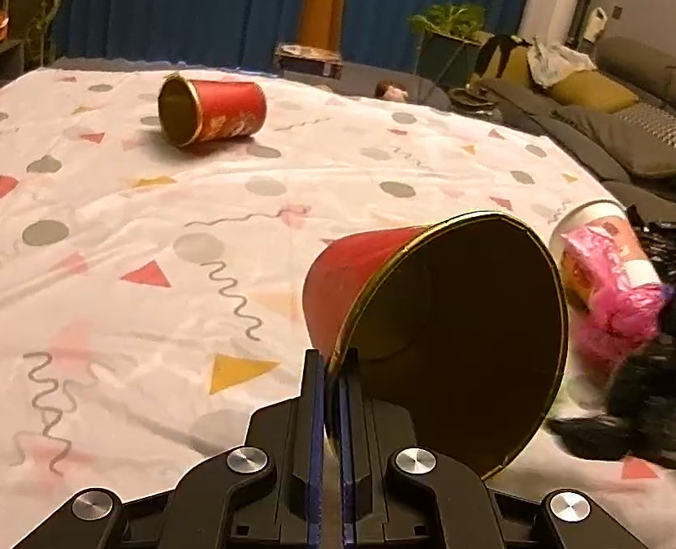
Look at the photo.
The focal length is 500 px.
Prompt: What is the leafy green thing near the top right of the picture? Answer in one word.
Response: Plant

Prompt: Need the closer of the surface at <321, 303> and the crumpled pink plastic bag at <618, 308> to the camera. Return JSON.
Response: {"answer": "surface at <321, 303>"}

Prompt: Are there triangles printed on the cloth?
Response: Yes, there are.

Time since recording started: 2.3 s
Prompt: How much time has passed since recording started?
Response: It has been 2.3 seconds since recording started.

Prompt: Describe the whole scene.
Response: A black two-fingered gripper is at the rim of a red cup with a gold-coloured inside, above a white cloth printed with colourful shapes. Another red cup lies on its side farther back, and crumpled pink plastic and some black material are on the right. Behind the cloth there are blue curtains, a plant and a grey sofa with cushions.

